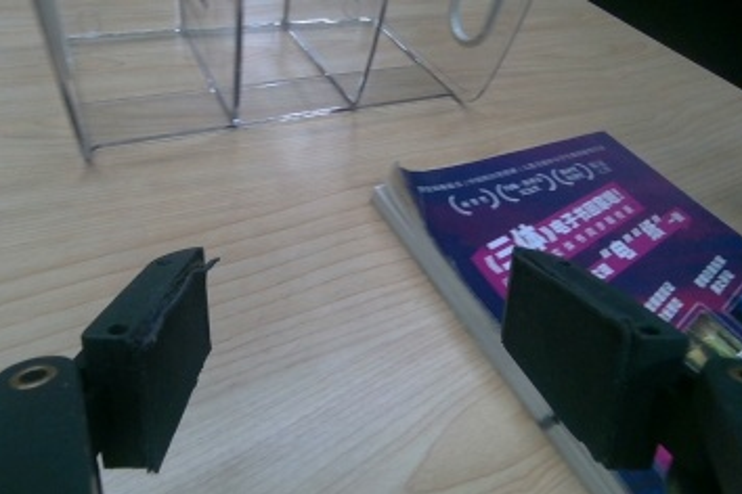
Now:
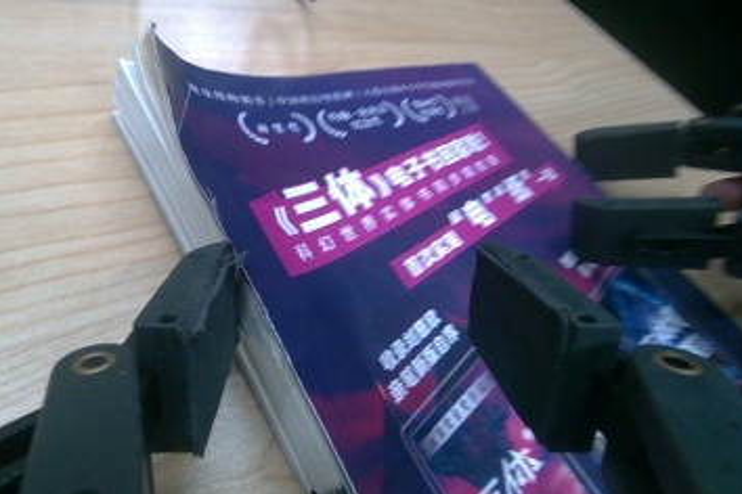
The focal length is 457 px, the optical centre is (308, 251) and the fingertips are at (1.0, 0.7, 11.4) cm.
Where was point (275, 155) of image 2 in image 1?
[477, 222]
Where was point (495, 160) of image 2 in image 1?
[630, 209]
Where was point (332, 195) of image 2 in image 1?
[518, 243]
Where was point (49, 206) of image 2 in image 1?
[364, 267]
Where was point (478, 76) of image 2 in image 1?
[606, 142]
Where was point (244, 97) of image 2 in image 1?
[448, 184]
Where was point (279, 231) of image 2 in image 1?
[491, 272]
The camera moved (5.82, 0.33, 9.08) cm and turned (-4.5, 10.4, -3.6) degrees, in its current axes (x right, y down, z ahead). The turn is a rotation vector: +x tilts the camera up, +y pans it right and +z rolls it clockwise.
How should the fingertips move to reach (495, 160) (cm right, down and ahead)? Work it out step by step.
Same point in image 1: (630, 209)
Lens distortion: small
With the camera's turn undone = (630, 209) rotated by (4.5, -10.4, 3.6) degrees = (524, 195)
Disparity in y = 195 - 160 = 35 px
Pixels from centre = 195 - 251 = -56 px
Depth = (focal length * move down - pixels from centre * move ahead) / disparity = (457 * 0.33 - (-56) * 9.08) / 35 = (150.81 - (-508.48)) / 35 = 659.29 / 35 = 18.8 cm
Right of the camera = (x - centre x) * depth / focal length = (495 - 308) * 18.8 / 457 = 7.7 cm
Down from the camera = (y - centre y) * depth / focal length = (160 - 251) * 18.8 / 457 = -3.7 cm
Offset = (right, down, depth) - fingertips = (7.7, -3.7, 18.8) - (1.0, 0.7, 11.4) = (6.7, -4.4, 7.4) cm
Is that point where the fingertips would close? no
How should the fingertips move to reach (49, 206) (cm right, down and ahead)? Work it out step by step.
Same point in image 1: (364, 267)
Lens distortion: small
With the camera's turn undone = (364, 267) rotated by (4.5, -10.4, 3.6) degrees = (281, 232)
Disparity in x = 281 - 49 = 232 px
Pixels from centre = 281 - 308 = -27 px
Depth = (focal length * move right - pixels from centre * move ahead) / disparity = (457 * 5.82 - (-27) * 9.08) / 232 = (2659.74 - (-245.16)) / 232 = 2904.9 / 232 = 12.5 cm
Right of the camera = (x - centre x) * depth / focal length = (49 - 308) * 12.5 / 457 = -7.1 cm
Down from the camera = (y - centre y) * depth / focal length = (206 - 251) * 12.5 / 457 = -1.2 cm
Offset = (right, down, depth) - fingertips = (-7.1, -1.2, 12.5) - (1.0, 0.7, 11.4) = (-8.1, -1.9, 1.1) cm
Is that point where the fingertips would close? no
